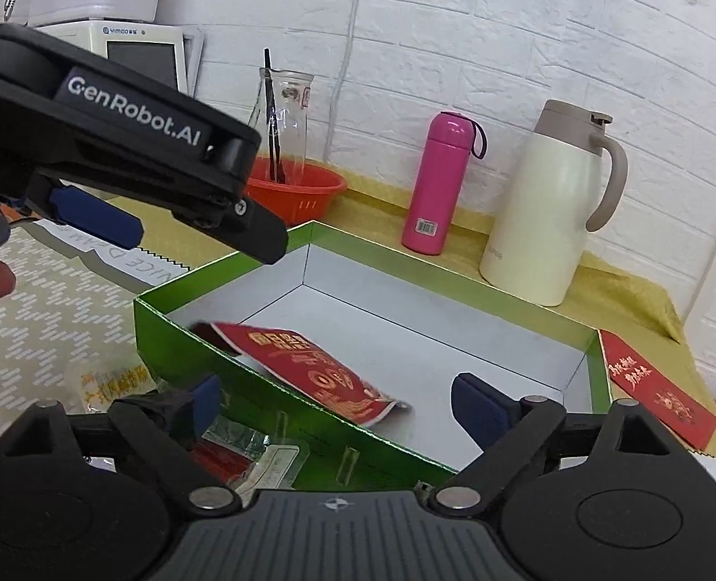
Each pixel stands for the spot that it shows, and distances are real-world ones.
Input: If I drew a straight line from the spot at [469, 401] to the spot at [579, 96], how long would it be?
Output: 22.3 inches
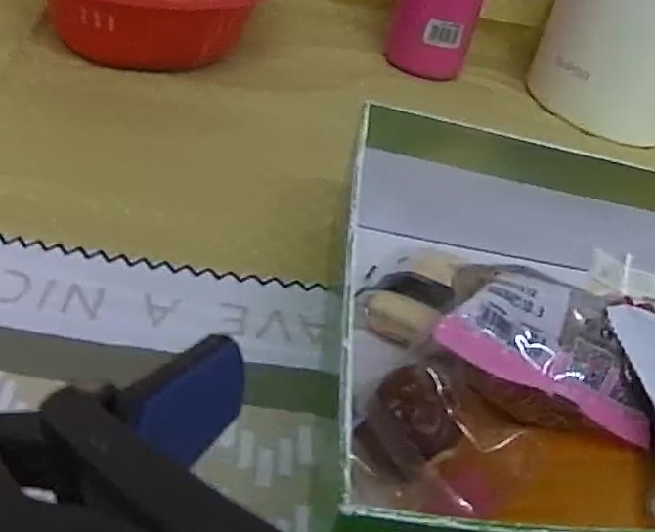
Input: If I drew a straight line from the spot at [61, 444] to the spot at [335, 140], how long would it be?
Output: 13.7 inches
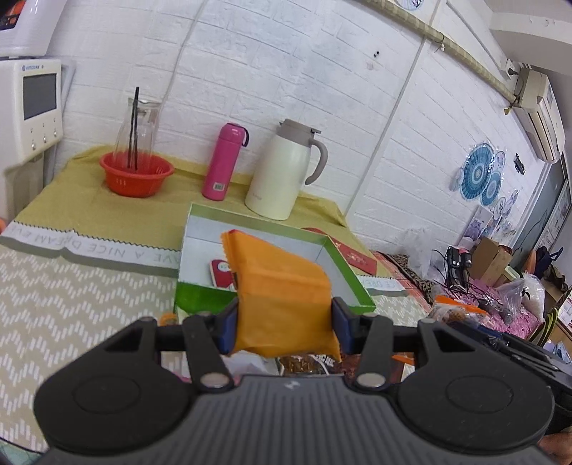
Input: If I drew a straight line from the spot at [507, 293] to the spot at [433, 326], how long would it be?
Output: 55.2 inches
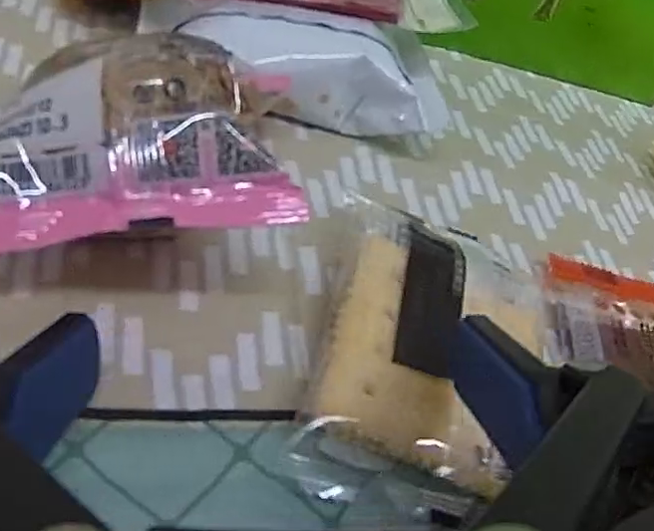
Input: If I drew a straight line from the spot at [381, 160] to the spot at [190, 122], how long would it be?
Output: 3.9 inches
